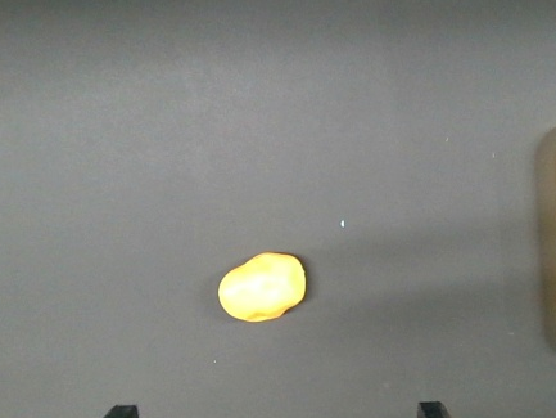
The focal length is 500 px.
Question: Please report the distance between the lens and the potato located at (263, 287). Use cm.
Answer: 51.7

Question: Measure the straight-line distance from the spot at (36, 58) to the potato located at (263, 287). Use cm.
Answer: 33.8

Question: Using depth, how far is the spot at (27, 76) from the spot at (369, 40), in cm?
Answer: 36.1

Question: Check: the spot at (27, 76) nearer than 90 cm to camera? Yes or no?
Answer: yes

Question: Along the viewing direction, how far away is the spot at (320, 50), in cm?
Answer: 52.9

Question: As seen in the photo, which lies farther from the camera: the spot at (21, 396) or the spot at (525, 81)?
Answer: spot at (21, 396)

